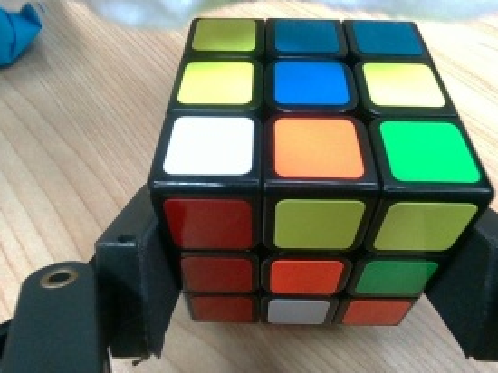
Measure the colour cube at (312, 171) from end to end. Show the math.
Physical span ~ 4.9 cm
Edges: (153, 169), (484, 174)
Span in the image = sqrt((484 - 153)**2 + (174 - 169)**2) = 331 px
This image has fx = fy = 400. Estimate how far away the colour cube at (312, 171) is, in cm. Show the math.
Depth = focal length * physical span / span in the image = 400 * 4.9 / 331 = 5.9 cm
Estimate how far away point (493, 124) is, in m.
0.18
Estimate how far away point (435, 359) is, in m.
0.12
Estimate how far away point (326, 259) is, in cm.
6.9
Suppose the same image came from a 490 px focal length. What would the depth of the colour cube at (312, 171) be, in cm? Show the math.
Depth = focal length * physical span / span in the image = 490 * 4.9 / 331 = 7.3 cm
